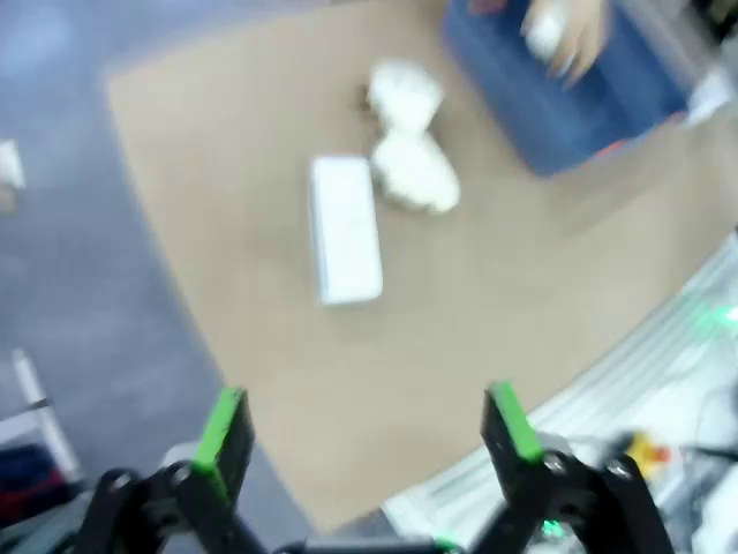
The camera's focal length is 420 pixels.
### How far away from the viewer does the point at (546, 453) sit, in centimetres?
Roughly 9.7 centimetres.

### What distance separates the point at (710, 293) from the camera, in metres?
That's 0.733 metres.

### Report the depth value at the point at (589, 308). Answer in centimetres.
The camera is 51.3 centimetres from the point at (589, 308).

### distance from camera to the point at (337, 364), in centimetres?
It's roughly 42.4 centimetres from the lens.

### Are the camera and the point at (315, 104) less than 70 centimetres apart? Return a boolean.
True

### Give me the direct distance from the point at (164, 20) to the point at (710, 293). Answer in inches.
They're about 79.4 inches apart.

